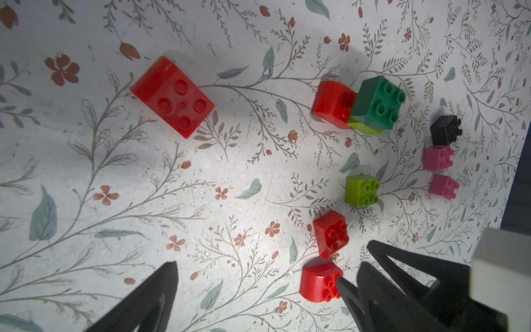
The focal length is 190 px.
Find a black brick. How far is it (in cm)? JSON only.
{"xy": [446, 130], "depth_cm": 27.2}
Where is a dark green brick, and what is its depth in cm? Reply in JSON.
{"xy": [377, 101], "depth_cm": 15.3}
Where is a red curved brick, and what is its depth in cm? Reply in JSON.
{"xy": [333, 104], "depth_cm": 18.2}
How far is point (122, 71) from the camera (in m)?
0.129
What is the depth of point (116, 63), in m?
0.127
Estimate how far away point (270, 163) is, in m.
0.186
